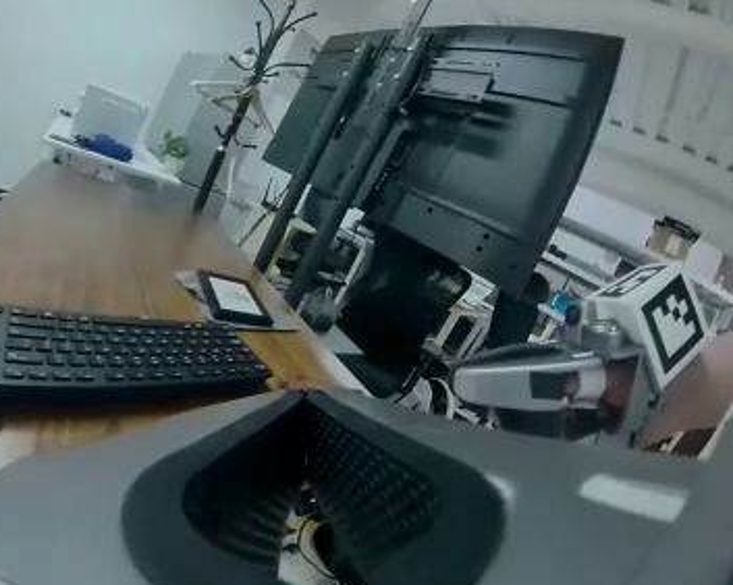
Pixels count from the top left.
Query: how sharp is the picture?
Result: a bit soft and blurry
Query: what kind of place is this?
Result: it looks like an office or lab room with a wooden desk and white shelves or benches.
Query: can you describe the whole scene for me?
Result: a tilted view of an office-like room shows a wooden desk with a black keyboard and a small dark device with a light screen on it. the back of a large dark monitor or tv on a stand rises behind, with a coat rack and a green plant further back. a dark gripper fills the bottom, and a metallic device with a black and white marker cube is on the right.
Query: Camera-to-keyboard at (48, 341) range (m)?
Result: Along the camera's viewing axis, the keyboard at (48, 341) is 0.19 m out.
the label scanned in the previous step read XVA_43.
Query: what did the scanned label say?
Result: XVA_43
